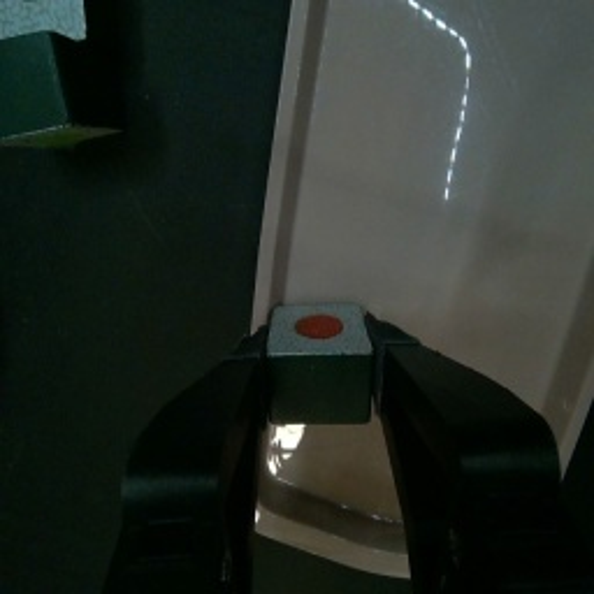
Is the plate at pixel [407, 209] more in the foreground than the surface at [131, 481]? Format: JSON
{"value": false}
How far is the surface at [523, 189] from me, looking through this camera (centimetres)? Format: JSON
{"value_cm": 14.5}
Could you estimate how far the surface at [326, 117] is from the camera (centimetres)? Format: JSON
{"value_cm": 14.6}
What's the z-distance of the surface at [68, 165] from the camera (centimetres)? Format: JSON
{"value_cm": 16.0}
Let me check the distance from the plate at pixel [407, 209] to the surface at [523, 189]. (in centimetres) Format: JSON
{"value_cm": 4.6}
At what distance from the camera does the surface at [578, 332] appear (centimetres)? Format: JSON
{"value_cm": 15.5}
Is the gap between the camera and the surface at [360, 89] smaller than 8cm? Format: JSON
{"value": false}
